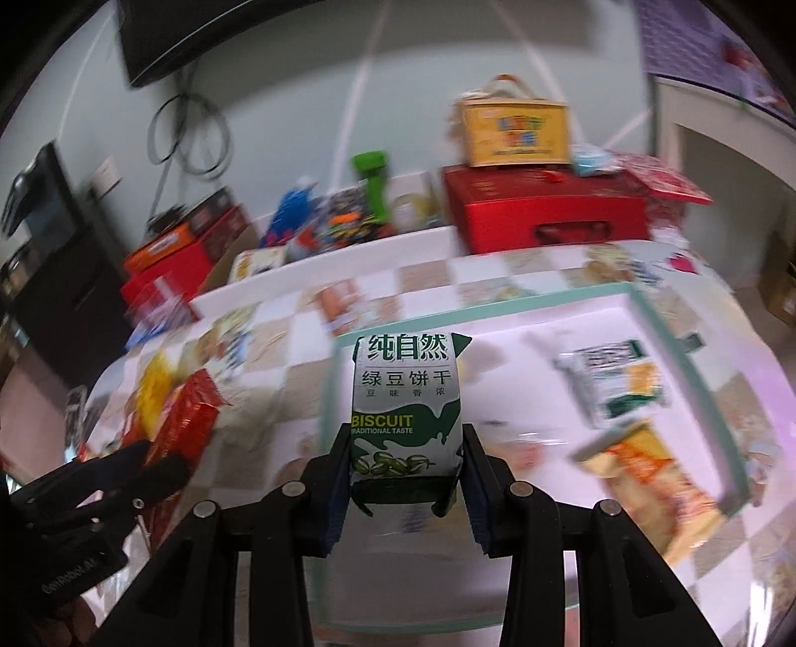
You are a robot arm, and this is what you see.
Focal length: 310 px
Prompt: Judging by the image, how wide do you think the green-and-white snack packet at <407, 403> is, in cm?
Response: 4 cm

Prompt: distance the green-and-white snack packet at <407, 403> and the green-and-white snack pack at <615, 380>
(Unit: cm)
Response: 16 cm

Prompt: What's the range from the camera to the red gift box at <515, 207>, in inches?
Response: 15 in

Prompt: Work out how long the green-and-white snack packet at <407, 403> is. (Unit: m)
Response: 0.07 m

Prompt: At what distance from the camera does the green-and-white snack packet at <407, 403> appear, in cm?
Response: 11 cm

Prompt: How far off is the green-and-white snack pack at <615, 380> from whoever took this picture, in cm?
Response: 18 cm

